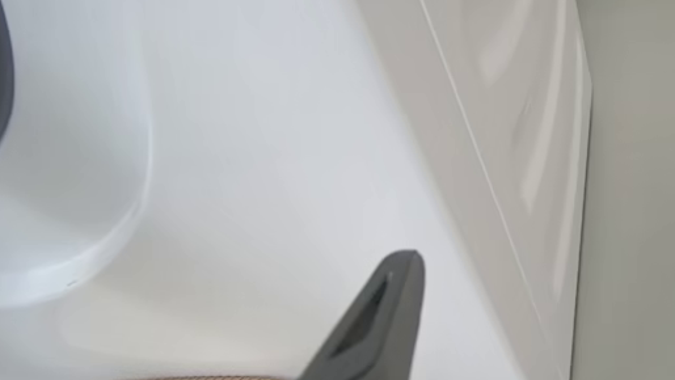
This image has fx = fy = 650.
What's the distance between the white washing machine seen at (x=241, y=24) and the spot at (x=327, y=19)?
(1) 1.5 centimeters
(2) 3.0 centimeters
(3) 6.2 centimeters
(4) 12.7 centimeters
(2)
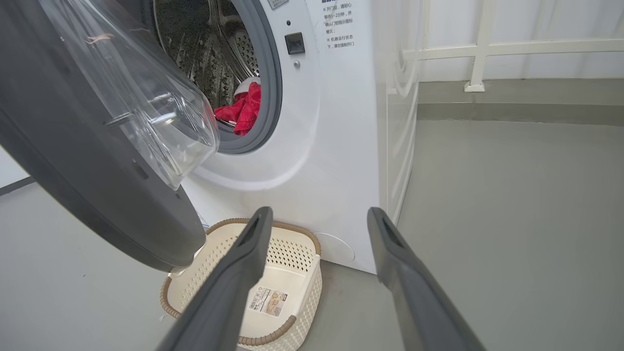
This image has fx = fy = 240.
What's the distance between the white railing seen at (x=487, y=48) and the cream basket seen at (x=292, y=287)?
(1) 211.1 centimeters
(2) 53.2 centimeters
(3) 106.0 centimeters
(3)
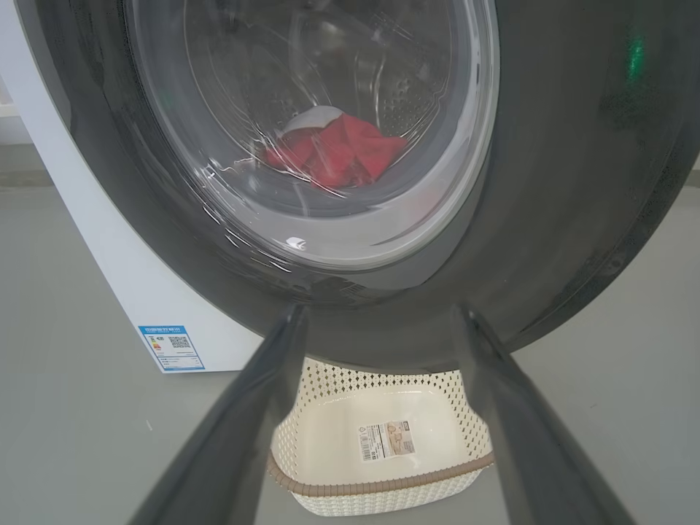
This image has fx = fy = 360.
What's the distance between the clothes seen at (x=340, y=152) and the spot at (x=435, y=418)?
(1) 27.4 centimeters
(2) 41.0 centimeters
(2)
